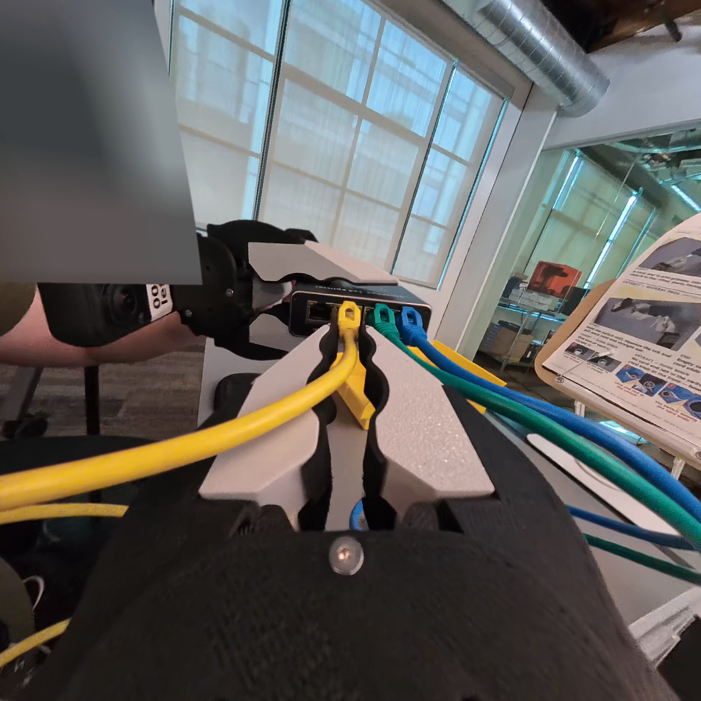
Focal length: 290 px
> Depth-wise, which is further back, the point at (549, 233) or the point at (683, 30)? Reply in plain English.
When the point at (549, 233) and the point at (683, 30) are compared by camera distance, the farther is the point at (549, 233).
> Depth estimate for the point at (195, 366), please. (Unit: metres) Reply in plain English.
The point at (195, 366) sits 1.9 meters from the camera.
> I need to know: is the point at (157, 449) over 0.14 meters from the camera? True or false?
false
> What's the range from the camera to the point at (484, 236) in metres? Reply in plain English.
The camera depth at the point at (484, 236) is 3.4 meters.
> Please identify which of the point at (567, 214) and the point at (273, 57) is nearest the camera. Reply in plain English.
When the point at (567, 214) and the point at (273, 57) are compared by distance to the camera, the closer is the point at (273, 57).
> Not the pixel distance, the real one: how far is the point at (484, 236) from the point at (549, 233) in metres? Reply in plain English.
Going straight from the point at (484, 236) to the point at (549, 233) covers 1.5 meters.
